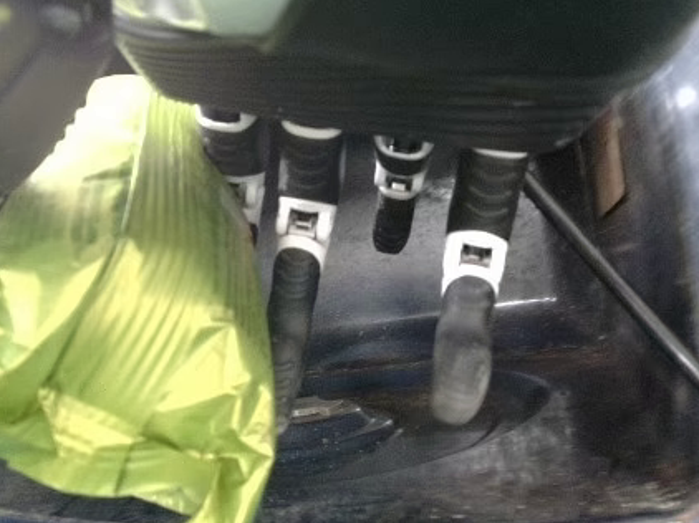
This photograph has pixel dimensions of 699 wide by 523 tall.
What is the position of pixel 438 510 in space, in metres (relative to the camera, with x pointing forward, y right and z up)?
(0.136, 0.020, -0.058)

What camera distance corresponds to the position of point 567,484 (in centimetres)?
13.8

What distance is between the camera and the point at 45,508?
168 mm

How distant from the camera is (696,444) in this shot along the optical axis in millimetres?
108

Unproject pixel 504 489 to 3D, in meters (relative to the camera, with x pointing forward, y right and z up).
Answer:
(0.143, 0.038, -0.056)

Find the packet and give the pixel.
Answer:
[113, 341]

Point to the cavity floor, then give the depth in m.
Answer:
(593, 499), 0.125 m

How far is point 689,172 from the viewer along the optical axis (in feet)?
0.35

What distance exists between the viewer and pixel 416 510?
139 millimetres

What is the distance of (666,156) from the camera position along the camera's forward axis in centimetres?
10.9

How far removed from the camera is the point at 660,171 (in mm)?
110

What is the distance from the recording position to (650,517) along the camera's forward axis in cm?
10.9
